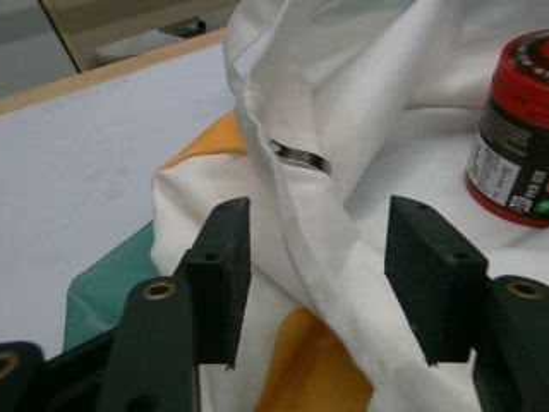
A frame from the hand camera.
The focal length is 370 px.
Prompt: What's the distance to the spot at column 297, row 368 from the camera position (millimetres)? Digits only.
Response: 140

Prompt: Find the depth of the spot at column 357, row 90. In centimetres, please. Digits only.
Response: 19.2

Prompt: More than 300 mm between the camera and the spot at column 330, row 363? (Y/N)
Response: N

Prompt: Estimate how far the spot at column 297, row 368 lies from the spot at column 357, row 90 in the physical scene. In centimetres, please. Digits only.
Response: 13.6

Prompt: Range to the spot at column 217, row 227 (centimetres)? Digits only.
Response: 8.7

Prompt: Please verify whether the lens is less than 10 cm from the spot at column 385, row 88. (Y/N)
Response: N

